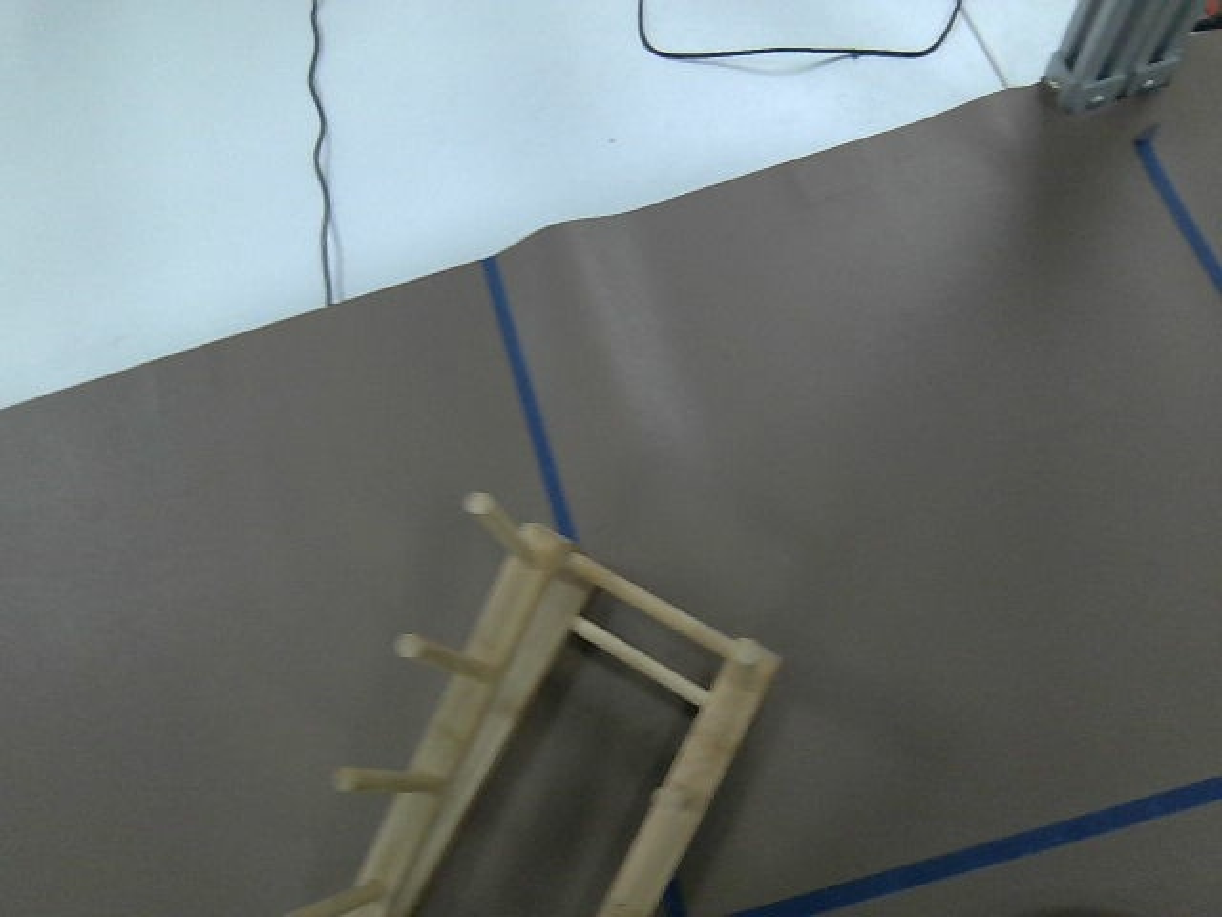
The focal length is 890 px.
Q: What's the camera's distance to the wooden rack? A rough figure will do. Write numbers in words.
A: sixteen inches
